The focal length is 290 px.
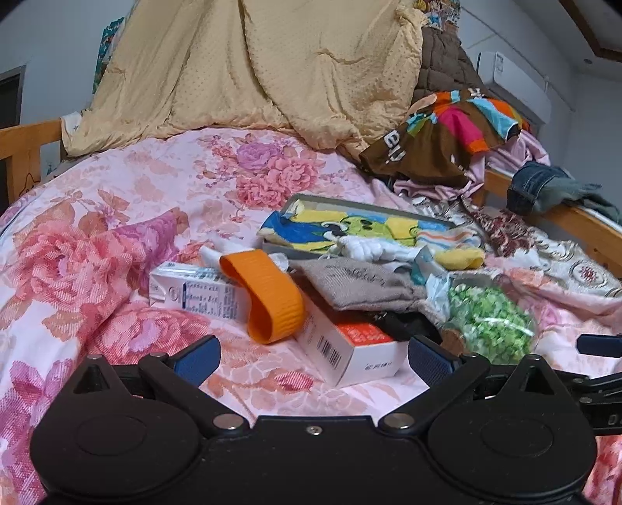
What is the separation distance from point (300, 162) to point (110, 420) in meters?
0.794

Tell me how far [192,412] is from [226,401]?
132mm

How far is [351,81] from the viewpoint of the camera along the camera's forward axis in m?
0.934

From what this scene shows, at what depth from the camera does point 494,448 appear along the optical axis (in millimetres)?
44

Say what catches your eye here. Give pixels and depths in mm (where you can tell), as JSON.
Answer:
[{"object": "bed", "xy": [97, 217], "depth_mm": 277}, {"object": "white sock", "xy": [369, 248], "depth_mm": 348}, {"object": "orange band", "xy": [268, 295]}, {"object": "tray", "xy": [348, 205], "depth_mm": 606}, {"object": "carton", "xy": [194, 291], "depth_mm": 264}, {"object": "white box", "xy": [350, 345], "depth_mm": 210}]

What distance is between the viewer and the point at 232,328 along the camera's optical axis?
24.3 centimetres

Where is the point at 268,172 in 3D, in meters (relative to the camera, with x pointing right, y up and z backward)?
(-0.118, 0.246, -0.715)

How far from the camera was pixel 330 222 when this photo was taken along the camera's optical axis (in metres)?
0.568

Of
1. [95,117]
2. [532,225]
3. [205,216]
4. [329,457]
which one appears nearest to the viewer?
[329,457]

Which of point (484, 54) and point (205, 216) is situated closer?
point (205, 216)

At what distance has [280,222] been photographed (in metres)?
0.493

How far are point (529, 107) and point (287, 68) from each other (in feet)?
5.619

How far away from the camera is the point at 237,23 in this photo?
78.7 centimetres

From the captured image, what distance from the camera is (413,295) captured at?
11.26 inches

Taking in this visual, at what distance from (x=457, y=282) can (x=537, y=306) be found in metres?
0.122

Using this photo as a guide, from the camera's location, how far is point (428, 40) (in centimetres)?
75.2

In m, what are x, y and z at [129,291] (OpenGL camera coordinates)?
(-0.181, -0.023, -0.243)

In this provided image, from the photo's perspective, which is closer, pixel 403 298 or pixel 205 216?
pixel 403 298
